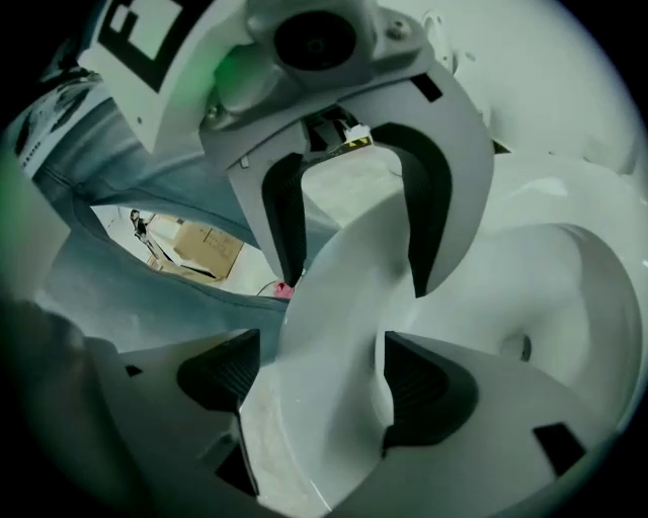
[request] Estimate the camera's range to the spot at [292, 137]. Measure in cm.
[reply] Looks like 6.9 cm.
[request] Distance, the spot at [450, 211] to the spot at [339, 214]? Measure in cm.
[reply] approx 87.6 cm
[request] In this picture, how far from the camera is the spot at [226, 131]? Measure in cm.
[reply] I'd estimate 6.3 cm.
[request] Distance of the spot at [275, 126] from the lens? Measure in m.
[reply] Its depth is about 0.063 m.
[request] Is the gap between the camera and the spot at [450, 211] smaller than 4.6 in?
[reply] Yes.
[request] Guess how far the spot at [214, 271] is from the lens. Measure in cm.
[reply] Maybe 102.3 cm.
